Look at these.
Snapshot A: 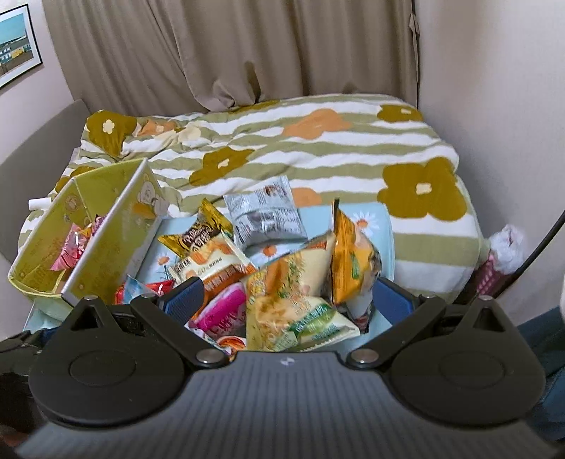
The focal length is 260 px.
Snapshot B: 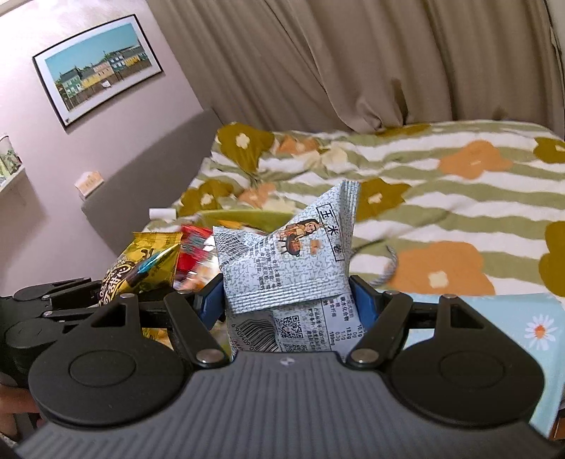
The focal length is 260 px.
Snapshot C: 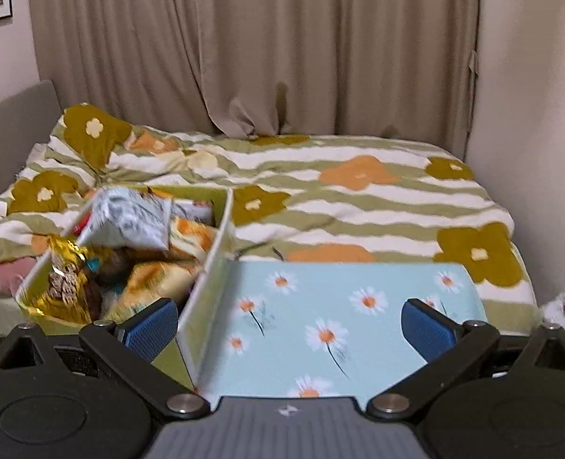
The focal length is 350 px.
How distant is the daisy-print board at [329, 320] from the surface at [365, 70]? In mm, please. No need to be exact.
1283 mm
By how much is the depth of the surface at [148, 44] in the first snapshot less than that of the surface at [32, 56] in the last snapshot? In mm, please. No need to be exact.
204 mm
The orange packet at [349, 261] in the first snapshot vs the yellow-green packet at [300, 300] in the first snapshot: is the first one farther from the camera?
Yes
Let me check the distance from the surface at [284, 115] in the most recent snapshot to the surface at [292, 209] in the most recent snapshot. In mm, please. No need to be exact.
655 mm
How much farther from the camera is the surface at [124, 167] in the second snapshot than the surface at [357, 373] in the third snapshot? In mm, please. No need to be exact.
759 mm
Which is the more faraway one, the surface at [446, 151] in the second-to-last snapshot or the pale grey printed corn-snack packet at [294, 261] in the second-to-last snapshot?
The surface at [446, 151] in the second-to-last snapshot
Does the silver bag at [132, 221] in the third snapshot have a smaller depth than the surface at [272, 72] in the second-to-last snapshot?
Yes
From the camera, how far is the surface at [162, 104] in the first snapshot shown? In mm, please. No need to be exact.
1415 mm
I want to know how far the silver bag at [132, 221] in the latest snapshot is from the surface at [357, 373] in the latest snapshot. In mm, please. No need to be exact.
334 mm
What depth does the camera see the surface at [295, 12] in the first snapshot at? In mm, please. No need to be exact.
1047 mm
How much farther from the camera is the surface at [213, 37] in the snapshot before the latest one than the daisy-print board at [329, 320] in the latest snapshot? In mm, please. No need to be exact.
787 mm
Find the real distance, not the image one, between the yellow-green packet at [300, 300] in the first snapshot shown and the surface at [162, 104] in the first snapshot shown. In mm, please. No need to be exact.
1645 mm
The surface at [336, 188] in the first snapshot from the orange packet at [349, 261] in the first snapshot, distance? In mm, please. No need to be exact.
517 mm
